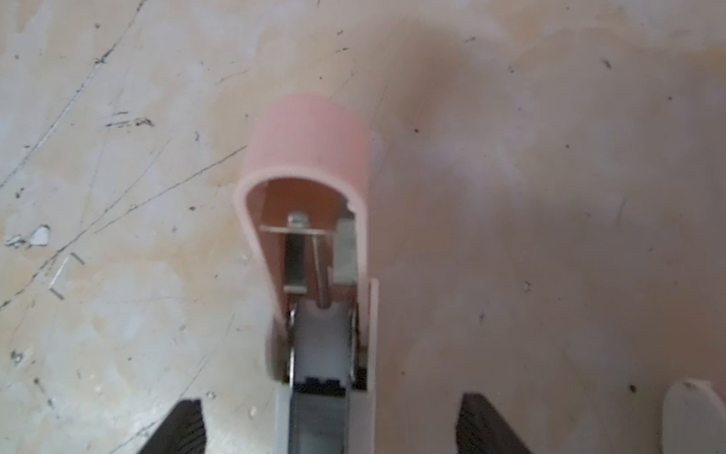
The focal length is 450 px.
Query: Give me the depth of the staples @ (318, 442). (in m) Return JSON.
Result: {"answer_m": 0.120}
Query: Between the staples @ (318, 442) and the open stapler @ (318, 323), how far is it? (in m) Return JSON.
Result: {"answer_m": 0.029}
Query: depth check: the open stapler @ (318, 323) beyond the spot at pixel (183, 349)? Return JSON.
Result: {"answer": false}
